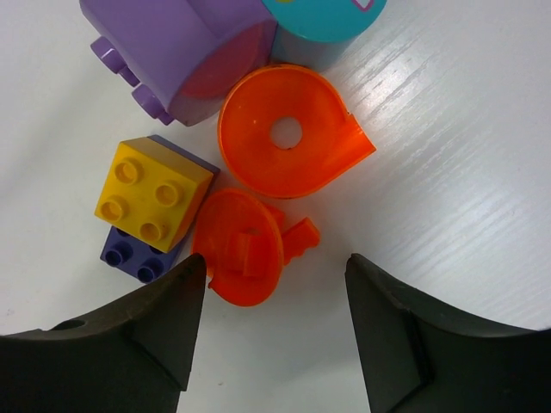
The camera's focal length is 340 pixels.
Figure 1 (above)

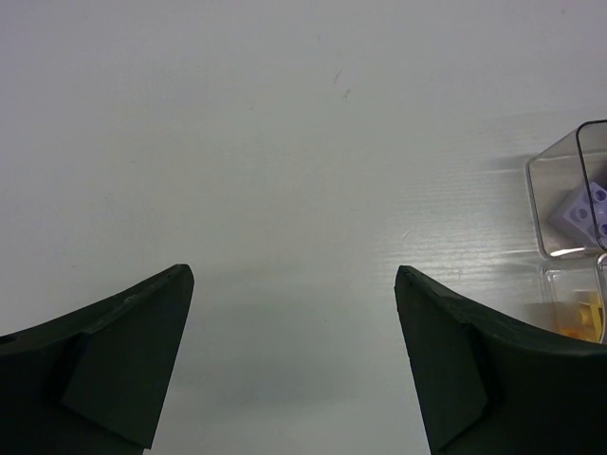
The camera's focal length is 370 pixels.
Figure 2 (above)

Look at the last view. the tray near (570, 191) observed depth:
263mm.
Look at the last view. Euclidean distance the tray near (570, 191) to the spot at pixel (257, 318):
244mm.
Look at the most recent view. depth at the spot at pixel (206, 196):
291mm.
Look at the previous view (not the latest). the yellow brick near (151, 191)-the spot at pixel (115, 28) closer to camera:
The spot at pixel (115, 28).
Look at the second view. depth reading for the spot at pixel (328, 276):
273mm.
